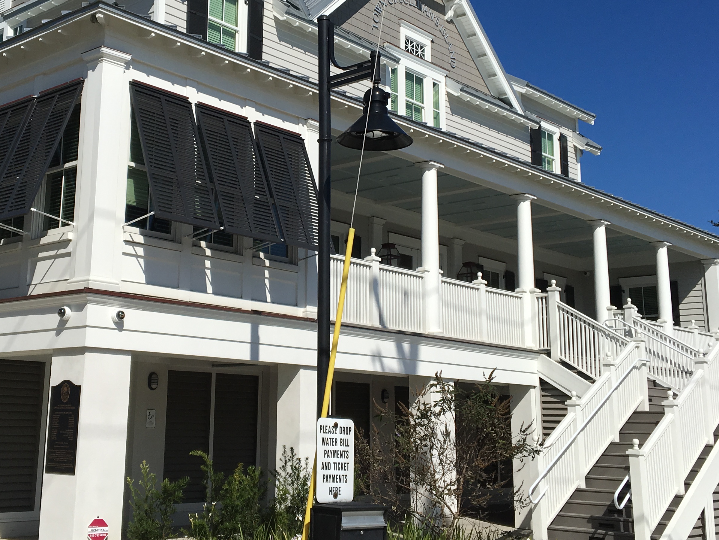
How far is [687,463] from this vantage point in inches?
639

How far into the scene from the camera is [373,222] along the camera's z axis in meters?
21.7

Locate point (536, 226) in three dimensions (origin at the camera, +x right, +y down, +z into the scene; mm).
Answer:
(4374, -1091, 24441)

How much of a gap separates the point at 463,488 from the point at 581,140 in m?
18.0

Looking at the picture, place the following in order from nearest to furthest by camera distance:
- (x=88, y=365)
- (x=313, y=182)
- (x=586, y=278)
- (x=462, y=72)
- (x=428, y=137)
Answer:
1. (x=88, y=365)
2. (x=313, y=182)
3. (x=428, y=137)
4. (x=462, y=72)
5. (x=586, y=278)

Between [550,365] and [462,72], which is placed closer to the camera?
[550,365]

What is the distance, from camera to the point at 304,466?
554 inches

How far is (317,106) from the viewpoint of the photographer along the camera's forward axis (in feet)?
52.6

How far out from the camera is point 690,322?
28173 millimetres

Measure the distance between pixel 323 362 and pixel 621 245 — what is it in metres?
20.5

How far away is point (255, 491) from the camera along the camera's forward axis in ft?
42.3

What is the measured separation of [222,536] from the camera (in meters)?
12.4

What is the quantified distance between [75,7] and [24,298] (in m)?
7.36

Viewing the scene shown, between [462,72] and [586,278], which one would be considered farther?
[586,278]

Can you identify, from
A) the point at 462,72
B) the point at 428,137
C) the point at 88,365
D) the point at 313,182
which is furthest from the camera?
the point at 462,72

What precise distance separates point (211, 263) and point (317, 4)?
324 inches

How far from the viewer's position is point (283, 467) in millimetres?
14124

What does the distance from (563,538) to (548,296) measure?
5.74 m

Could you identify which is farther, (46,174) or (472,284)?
(472,284)

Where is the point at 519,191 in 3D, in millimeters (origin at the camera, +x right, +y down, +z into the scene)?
(3356, -1659, 20712)

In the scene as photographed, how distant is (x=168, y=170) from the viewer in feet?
42.4

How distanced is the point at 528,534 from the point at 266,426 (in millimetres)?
5407

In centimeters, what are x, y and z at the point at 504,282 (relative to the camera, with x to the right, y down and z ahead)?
(381, 32, 2608)
